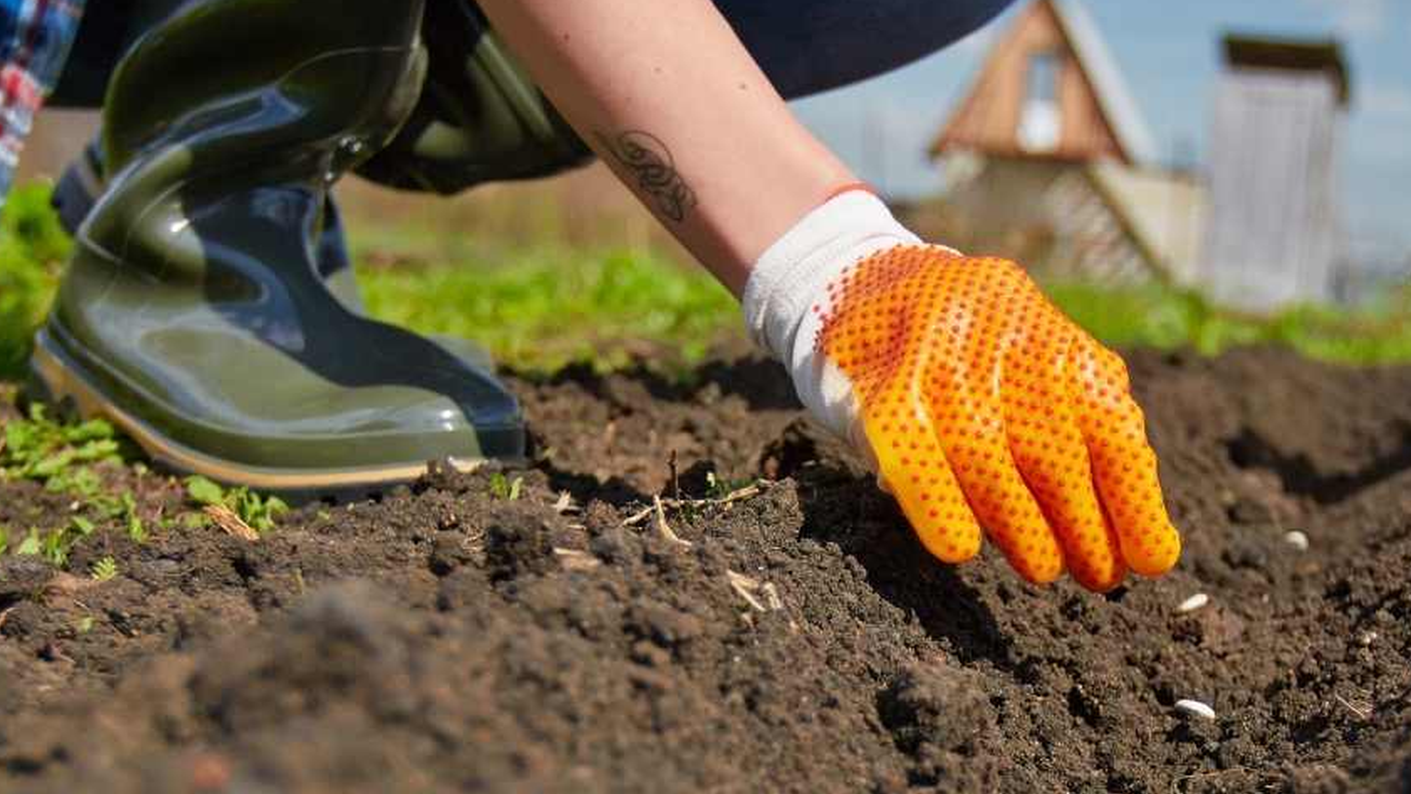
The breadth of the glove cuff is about 7.9 cm.
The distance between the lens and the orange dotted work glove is 68.1 cm.
